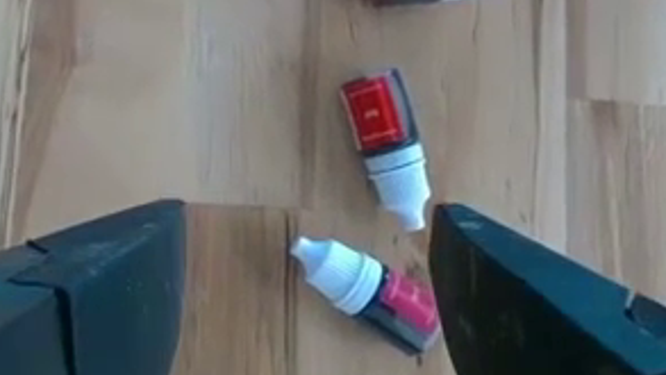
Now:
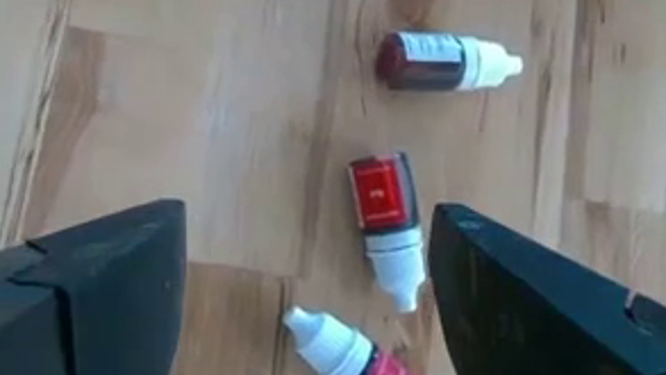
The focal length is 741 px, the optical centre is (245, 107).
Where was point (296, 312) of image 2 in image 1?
[302, 242]
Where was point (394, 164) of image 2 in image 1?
[386, 82]
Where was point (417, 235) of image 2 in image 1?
[417, 151]
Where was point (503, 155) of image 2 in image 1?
[501, 62]
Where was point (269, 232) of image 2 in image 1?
[266, 166]
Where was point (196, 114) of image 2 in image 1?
[179, 55]
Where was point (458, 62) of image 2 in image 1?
out of view
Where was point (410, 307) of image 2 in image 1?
[417, 226]
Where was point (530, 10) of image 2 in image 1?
out of view
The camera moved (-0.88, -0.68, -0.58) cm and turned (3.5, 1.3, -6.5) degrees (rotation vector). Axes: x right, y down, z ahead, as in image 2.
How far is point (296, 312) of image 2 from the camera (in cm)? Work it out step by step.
Match in image 1: (302, 242)
Lens distortion: small
With the camera's turn undone = (302, 242) rotated by (-3.5, -1.3, 6.5) degrees = (267, 294)
Disparity in x = 267 - 296 = -29 px
Pixels from centre = 267 - 245 = 22 px
Depth = (focal length · move right - pixels from centre · move ahead) / disparity = (741 · (-0.88) - 22 · (-0.58)) / (-29) = (-652.08 - (-12.76)) / (-29) = -639.32 / (-29) = 22.0 cm
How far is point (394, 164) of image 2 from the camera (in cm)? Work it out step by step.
Match in image 1: (386, 82)
Lens distortion: small
With the camera's turn undone = (386, 82) rotated by (-3.5, -1.3, 6.5) degrees = (368, 142)
Disparity in x = 368 - 394 = -26 px
Pixels from centre = 368 - 245 = 123 px
Depth = (focal length · move right - pixels from centre · move ahead) / disparity = (741 · (-0.88) - 123 · (-0.58)) / (-26) = (-652.08 - (-71.34)) / (-26) = -580.74 / (-26) = 22.3 cm
